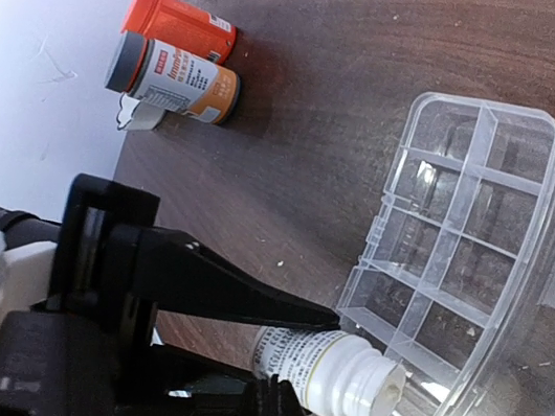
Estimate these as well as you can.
- distance camera the spot at x=218, y=160
Roughly is fine. Answer in a sentence.
- I'd say 301 mm.
- Is the spot at x=307, y=209 nearer to the camera than the spot at x=86, y=323, or the other way round? Answer in a sentence.
- The spot at x=86, y=323 is the nearer one.
- In this picture, how far from the camera is the spot at x=93, y=92? Roughly is fine. Answer in a sentence.
- It's 593 mm away.
- need distance the spot at x=86, y=323 to the spot at x=317, y=124
Roughly is fine. Tell me briefly.
- About 177 mm.
- Could you estimate how far the spot at x=61, y=261 is from the camera? Roughly is fine. Tell me briefly.
- 96 mm.
